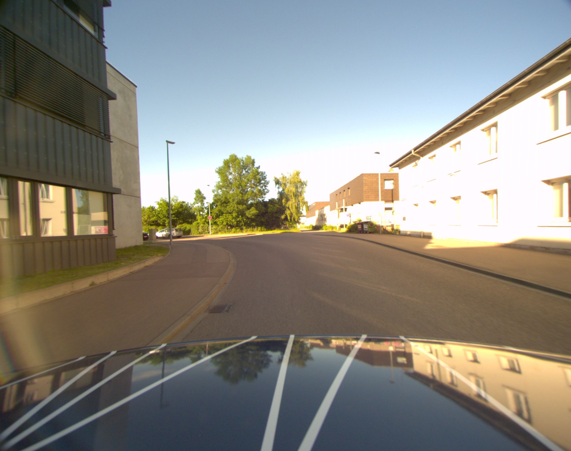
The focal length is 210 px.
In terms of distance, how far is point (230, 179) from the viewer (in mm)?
36388

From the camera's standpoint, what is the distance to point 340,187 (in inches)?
1459

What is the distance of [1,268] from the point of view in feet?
17.4

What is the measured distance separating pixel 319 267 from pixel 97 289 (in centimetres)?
675

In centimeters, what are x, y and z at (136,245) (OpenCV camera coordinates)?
(-1013, 138, 1496)

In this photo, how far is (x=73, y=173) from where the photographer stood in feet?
22.9

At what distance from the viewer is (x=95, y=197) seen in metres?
7.79

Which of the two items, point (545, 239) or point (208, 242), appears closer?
point (545, 239)

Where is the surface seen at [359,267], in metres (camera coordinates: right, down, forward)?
(2.83, 1.59, 7.94)

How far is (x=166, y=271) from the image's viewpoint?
788 centimetres

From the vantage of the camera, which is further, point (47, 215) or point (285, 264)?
point (285, 264)

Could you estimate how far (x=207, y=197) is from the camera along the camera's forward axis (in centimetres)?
3790

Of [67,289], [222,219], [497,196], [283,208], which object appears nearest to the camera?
[67,289]

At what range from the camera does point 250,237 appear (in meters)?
26.8

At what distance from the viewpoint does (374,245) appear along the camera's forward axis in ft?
46.2

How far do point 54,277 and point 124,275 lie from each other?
158 centimetres

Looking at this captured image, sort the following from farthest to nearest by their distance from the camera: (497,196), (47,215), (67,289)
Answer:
(497,196)
(47,215)
(67,289)

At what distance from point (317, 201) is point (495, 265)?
58.5 metres

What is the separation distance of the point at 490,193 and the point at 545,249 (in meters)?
3.22

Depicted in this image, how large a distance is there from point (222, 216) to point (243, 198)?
5.87 meters

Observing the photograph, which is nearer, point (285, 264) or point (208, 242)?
point (285, 264)

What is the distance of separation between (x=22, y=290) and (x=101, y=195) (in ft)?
12.3

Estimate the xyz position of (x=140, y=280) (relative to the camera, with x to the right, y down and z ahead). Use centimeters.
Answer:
(-443, 169, 669)
